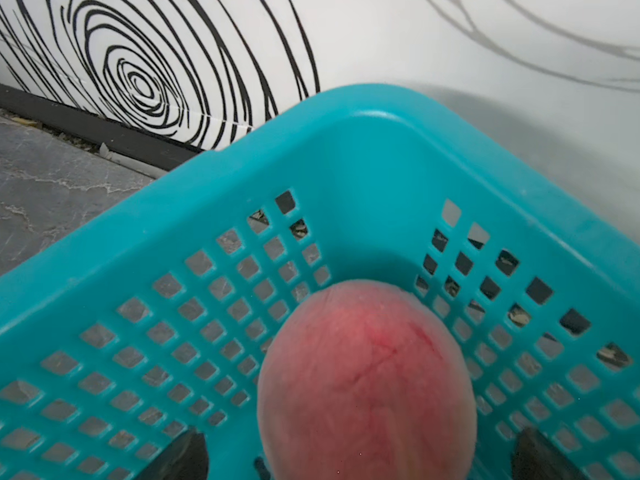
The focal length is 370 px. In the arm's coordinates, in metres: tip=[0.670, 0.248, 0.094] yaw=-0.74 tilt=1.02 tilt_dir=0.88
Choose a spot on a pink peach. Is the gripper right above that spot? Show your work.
Pink peach: pixel (365, 401)
Spot straight below the gripper: (362, 410)
Offset right in the picture ≈ 0.001 m
Offset up in the picture ≈ 0.002 m
Picture right, in the arm's axes = (cos(yaw), sin(yaw)) = (cos(-0.74), sin(-0.74)) = (0.738, -0.674)
Picture up, in the arm's axes = (-sin(yaw), cos(yaw)) = (0.674, 0.738)
Move = offset right × picture right + offset up × picture up = 0.001 × (0.738, -0.674) + 0.002 × (0.674, 0.738) = (0.002, 0.001) m
Goal = tip + move = (0.670, 0.248) + (0.002, 0.001) = (0.672, 0.249) m
Distance to move = √(0.002² + 0.001²) = 0.002 m
Lined up (within 0.02 m)? 0.002 < 0.02, so yes
